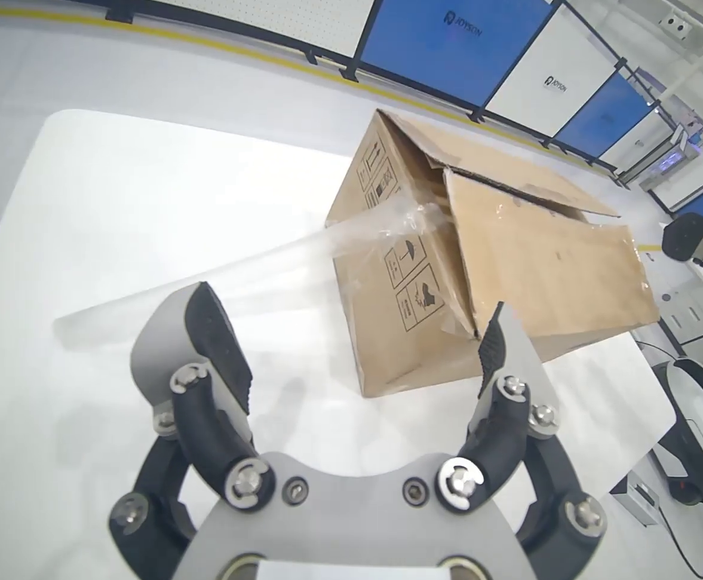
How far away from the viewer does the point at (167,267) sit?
About 0.28 metres.
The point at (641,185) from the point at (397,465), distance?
Close to 6.65 metres.
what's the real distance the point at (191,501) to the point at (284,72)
Straight line: 2.31 metres.
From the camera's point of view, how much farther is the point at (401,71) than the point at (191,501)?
By about 2.10 metres.
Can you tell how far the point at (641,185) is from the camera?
Estimated at 4.39 metres.
